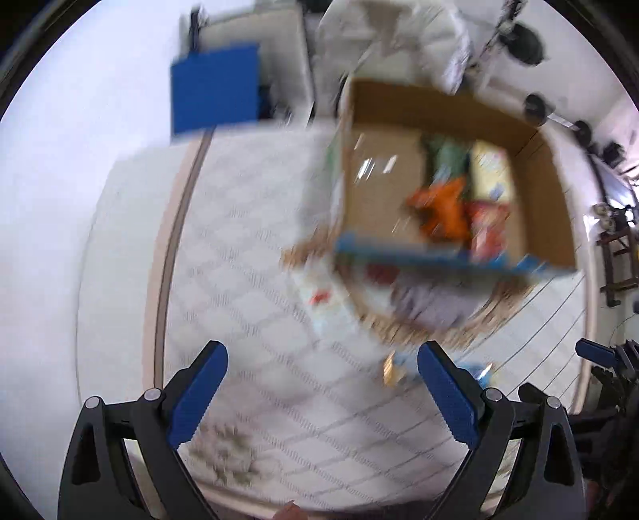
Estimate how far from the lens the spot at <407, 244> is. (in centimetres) ~32.0 centimetres
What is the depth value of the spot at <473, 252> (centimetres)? ~28.6 centimetres
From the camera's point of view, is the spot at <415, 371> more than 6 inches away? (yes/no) yes
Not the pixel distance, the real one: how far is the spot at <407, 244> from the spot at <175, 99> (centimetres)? ~82.1 centimetres
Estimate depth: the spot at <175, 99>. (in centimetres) ~54.3 centimetres
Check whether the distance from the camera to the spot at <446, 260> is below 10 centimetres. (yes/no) no
